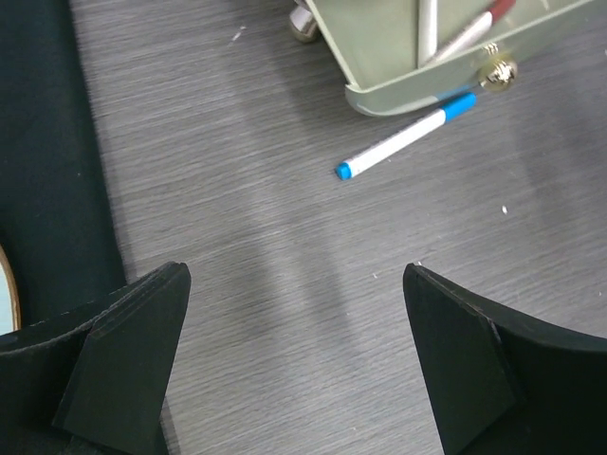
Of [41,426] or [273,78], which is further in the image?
[273,78]

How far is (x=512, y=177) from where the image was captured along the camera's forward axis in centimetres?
28.5

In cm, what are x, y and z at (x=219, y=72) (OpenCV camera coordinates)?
(-6.2, -11.4, 26.9)

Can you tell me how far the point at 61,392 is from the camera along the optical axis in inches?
2.79

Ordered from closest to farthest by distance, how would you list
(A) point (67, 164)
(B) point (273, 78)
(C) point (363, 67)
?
(A) point (67, 164) → (C) point (363, 67) → (B) point (273, 78)

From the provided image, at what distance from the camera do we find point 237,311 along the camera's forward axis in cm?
24.7

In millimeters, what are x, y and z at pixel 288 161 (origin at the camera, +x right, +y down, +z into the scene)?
(-11, -48, 266)

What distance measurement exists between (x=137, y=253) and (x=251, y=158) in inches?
3.92

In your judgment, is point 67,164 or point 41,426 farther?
point 67,164

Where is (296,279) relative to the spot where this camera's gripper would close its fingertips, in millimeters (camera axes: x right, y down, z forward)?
(-2, 16, 105)

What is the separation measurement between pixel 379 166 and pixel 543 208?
133mm

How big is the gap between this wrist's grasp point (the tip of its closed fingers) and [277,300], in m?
0.107

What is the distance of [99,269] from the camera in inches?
8.93

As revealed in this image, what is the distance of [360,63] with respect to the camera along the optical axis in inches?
9.93

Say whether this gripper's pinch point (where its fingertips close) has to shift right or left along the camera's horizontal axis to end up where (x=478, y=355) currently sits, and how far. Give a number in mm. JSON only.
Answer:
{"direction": "right", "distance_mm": 45}

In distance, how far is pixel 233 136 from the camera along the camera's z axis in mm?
263

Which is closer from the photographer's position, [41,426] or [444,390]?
[41,426]

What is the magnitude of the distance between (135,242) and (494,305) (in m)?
0.219

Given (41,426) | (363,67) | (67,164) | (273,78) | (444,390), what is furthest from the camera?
(273,78)

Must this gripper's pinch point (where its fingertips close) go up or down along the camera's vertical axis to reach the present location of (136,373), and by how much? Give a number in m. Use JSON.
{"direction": "down", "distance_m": 0.022}

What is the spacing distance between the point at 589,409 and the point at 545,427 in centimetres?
1.2

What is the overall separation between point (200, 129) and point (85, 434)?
0.711ft

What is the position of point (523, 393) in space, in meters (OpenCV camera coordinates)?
(0.042, 0.032, 0.071)

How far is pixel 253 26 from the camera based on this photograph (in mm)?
277

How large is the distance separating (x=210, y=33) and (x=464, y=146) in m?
0.209

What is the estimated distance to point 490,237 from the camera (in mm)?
276

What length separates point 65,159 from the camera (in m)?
0.232
